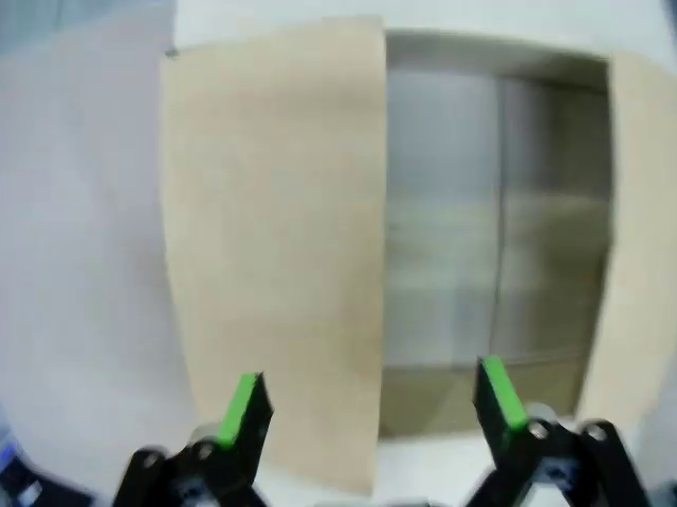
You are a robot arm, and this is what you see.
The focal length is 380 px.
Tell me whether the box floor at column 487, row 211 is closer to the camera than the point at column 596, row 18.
No
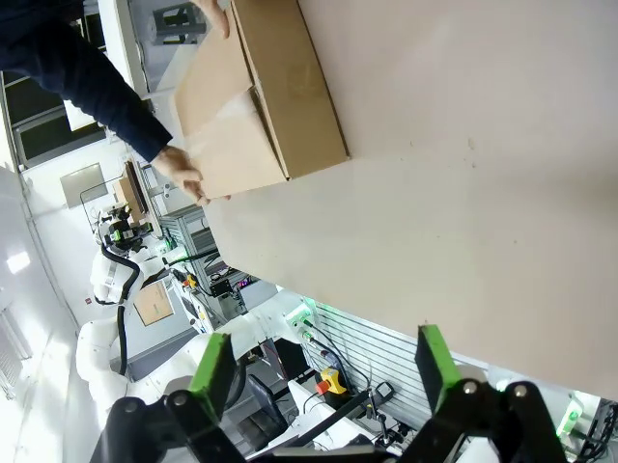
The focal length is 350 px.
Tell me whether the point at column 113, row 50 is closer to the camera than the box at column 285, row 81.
No
